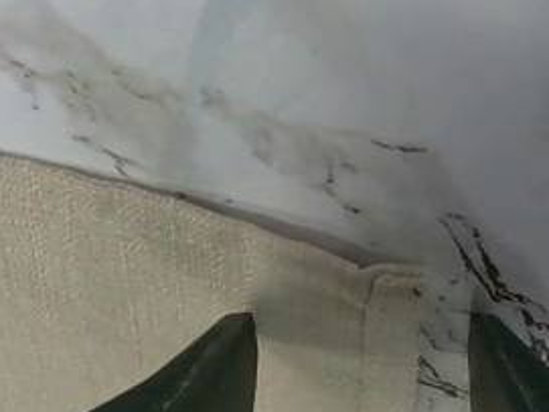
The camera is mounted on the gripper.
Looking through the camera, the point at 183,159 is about 14.2 cm away.
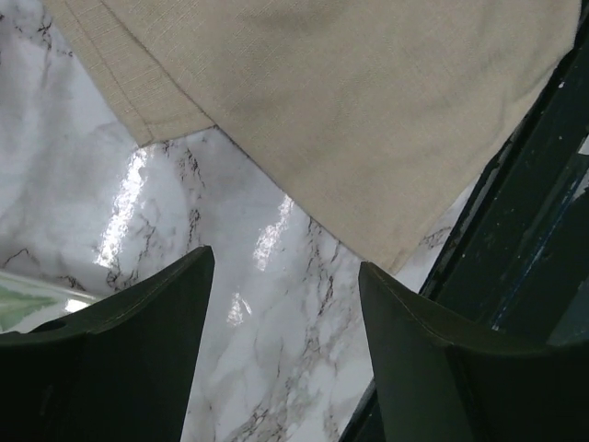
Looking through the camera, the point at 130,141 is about 19.7 cm away.
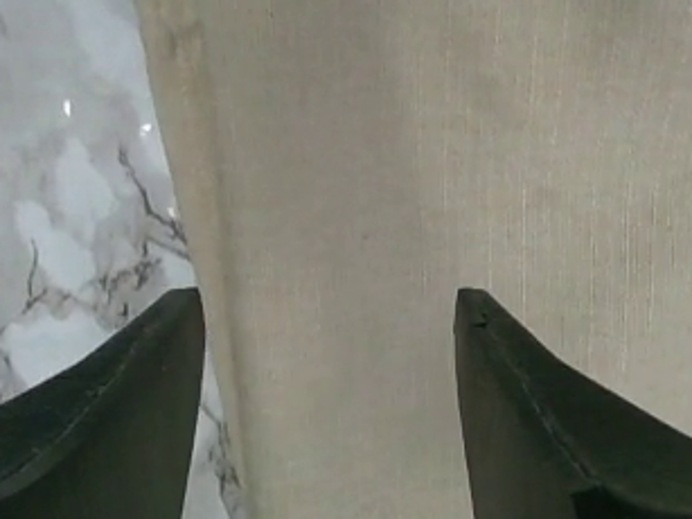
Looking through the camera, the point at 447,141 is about 21.7 cm away.
